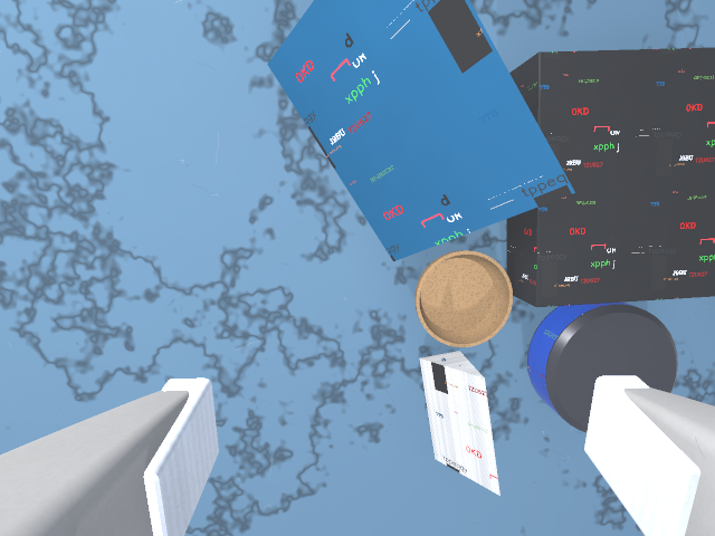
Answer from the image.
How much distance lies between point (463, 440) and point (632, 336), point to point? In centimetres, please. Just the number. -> 12.1
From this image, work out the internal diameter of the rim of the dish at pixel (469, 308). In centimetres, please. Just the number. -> 5.6
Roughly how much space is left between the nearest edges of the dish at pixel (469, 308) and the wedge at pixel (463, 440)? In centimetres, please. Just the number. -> 0.9
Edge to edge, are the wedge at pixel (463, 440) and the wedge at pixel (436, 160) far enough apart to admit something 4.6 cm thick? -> yes
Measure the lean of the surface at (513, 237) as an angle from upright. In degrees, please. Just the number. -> 0
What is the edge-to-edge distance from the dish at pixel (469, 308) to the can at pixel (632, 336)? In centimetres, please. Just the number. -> 2.9
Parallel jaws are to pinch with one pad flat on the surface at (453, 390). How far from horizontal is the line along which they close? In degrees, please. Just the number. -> 29
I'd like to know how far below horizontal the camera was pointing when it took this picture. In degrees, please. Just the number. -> 81
